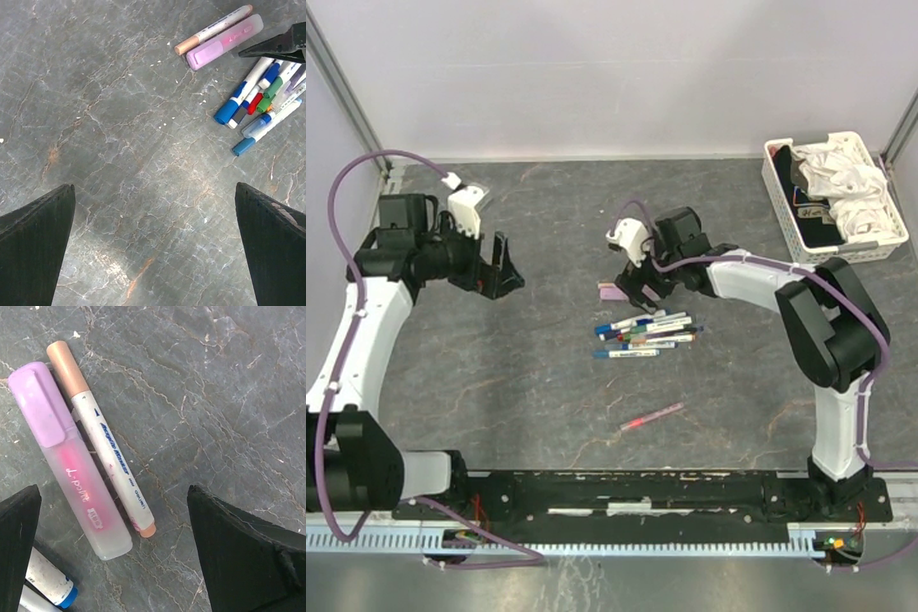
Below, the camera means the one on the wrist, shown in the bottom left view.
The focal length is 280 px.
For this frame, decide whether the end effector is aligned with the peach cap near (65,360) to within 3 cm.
no
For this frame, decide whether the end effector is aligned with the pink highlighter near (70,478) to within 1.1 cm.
no
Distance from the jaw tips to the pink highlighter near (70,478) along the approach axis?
roughly 0.5 cm
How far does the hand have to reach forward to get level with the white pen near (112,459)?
roughly 1.9 cm
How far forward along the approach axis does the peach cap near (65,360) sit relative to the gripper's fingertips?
roughly 5.5 cm
